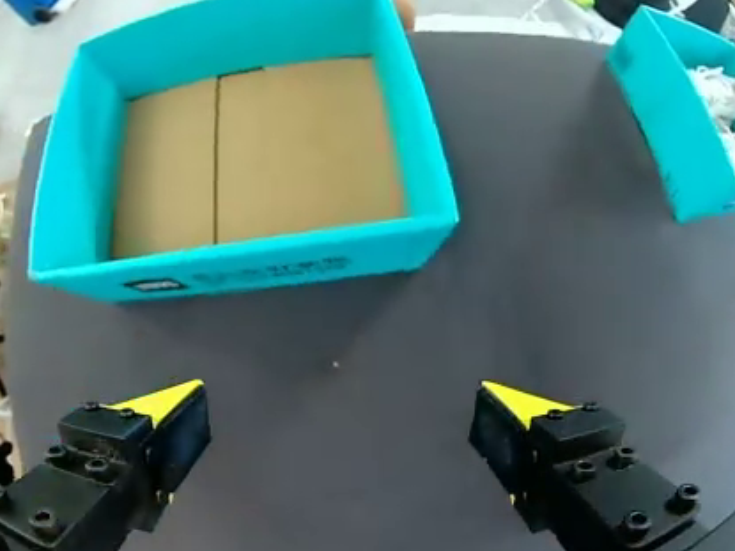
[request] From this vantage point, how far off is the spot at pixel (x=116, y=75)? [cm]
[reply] 35.2 centimeters
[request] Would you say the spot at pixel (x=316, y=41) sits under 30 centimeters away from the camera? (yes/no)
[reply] no
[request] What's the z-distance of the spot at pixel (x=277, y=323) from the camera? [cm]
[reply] 37.6 centimeters
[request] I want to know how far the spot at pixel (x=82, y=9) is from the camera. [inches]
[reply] 56.1 inches
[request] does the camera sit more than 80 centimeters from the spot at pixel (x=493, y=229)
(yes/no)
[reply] no
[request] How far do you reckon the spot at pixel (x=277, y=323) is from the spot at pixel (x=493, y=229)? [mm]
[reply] 255 millimeters
